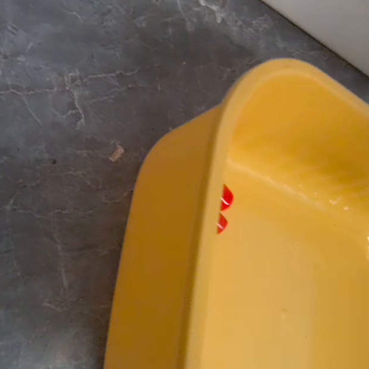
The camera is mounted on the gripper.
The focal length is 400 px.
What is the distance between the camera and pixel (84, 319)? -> 157 millimeters
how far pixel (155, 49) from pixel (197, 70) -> 28 millimeters
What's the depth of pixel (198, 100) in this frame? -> 217 millimeters
